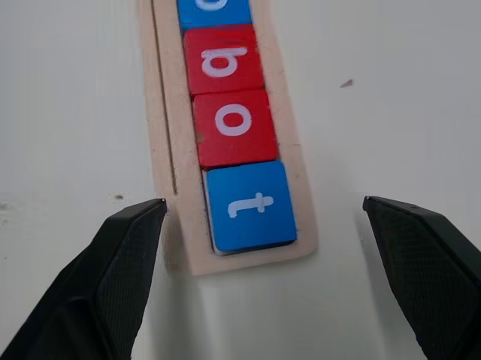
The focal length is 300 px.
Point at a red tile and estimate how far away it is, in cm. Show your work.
Position in the image: (222, 59)
Edge pixels: (187, 62), (258, 55)
Span in pixels = √((258 - 187)² + (62 - 55)²) = 71 px
Real span ≈ 3.1 cm
Distance = focal length × real span / span in pixels = 300 × 3.1 / 71 = 13.1 cm
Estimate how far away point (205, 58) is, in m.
0.12
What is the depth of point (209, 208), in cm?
11.2
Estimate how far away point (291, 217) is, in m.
0.11
